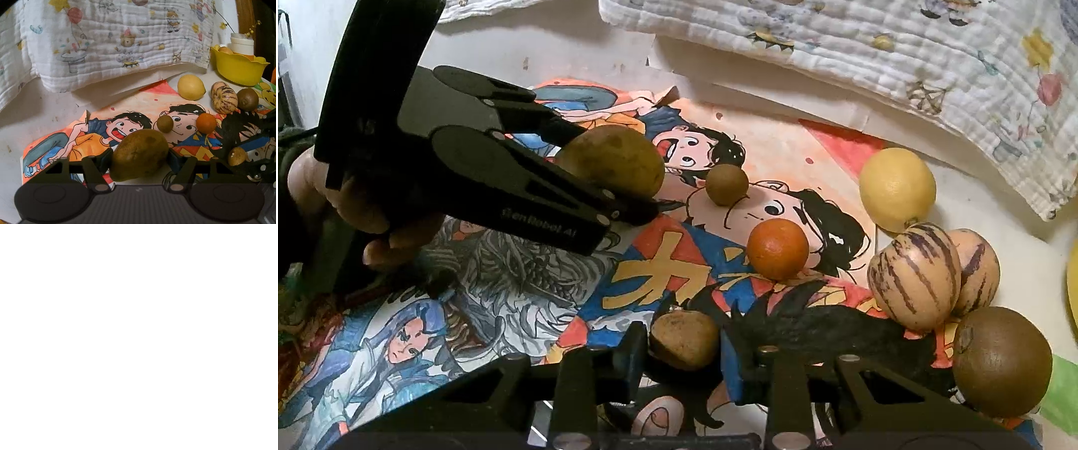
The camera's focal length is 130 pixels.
- Not the pixel distance, the real one: how far is pixel (157,111) from the pear at (140,155)? (Unit: centimetres) Return JSON.
- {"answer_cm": 14.1}
- Compute the depth of pixel (134,180) in camera coordinates. (Unit: centimetres) Return JSON.
- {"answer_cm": 14.2}
- What's the depth of the pear at (140,155) in this frame? (Unit: centimetres) Return JSON.
- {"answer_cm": 11.9}
- Now determine: pixel (70,180) or pixel (157,111), which is farther from the camera? Return JSON.
- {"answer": "pixel (157,111)"}
